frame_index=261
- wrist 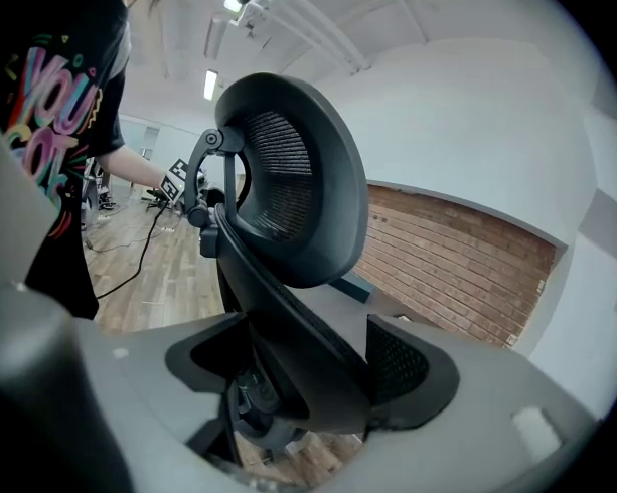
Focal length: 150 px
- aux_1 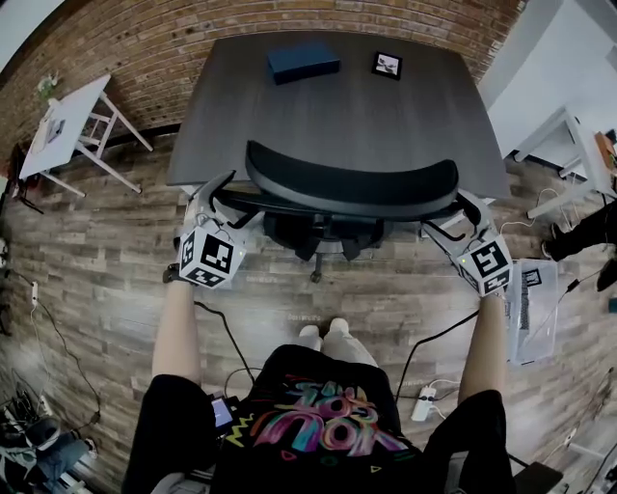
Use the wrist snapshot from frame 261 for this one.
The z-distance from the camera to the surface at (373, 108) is 95.7 cm.
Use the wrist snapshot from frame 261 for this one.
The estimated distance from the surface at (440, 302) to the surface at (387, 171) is 87.0 cm.
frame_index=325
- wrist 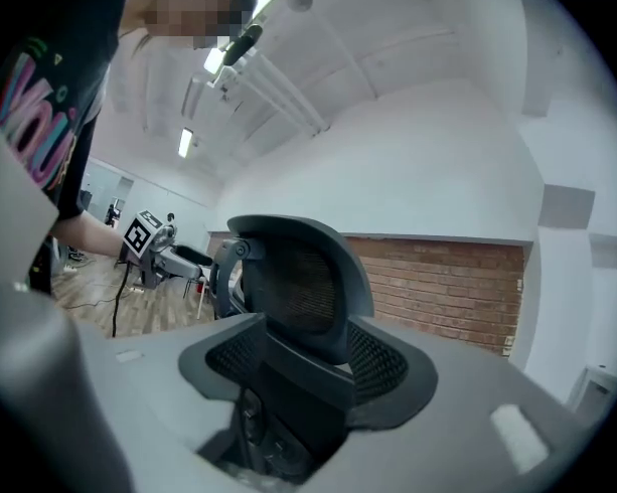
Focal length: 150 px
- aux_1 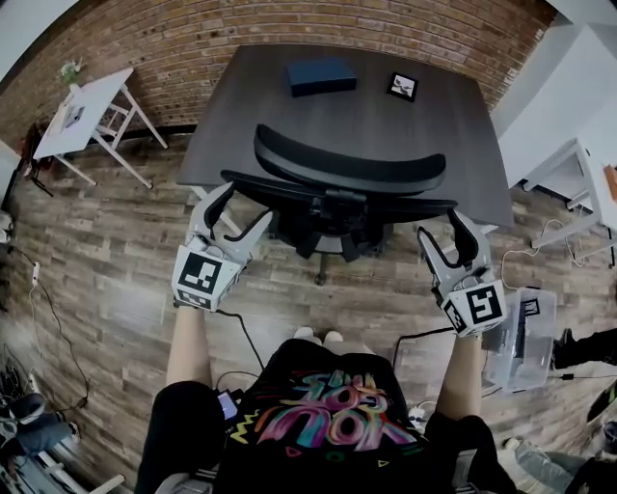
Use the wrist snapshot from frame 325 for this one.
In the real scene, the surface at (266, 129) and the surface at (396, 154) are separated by 212.4 cm, point to point.
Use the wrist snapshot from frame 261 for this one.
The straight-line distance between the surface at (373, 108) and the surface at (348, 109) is 30.9 cm.
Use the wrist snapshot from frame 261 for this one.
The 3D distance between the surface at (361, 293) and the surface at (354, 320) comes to 15.8 cm.
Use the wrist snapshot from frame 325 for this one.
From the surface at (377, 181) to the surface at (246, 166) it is 316.9 cm.
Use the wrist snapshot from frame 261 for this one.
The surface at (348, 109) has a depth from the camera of 115.6 cm.
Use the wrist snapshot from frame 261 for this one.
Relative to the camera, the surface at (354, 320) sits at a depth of 56.8 cm.
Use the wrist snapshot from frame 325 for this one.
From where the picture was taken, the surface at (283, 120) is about 182.8 cm away.
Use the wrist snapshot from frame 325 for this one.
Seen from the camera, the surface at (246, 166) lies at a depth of 311.2 cm.
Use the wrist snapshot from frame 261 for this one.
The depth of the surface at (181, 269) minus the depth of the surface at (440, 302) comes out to 78.3 cm.
